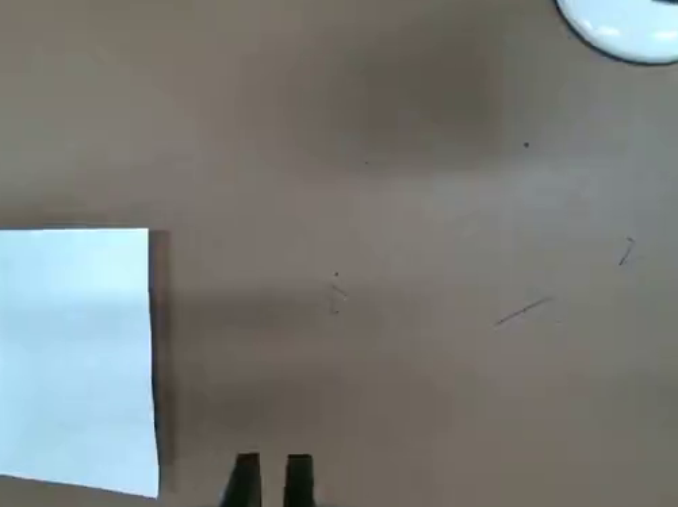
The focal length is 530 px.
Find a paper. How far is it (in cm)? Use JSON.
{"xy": [12, 363], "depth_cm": 42.5}
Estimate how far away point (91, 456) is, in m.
0.42
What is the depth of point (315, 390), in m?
0.39
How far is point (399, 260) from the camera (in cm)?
36.6
